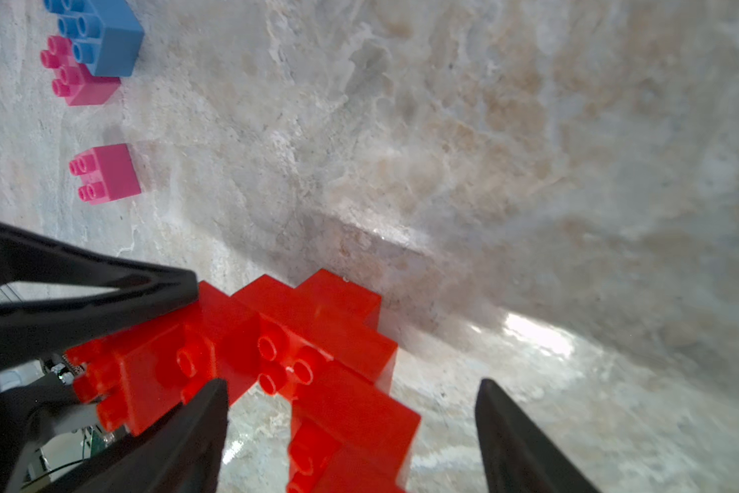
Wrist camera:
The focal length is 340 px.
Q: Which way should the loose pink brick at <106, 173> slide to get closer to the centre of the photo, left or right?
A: right
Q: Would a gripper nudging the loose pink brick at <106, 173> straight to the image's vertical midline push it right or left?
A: right
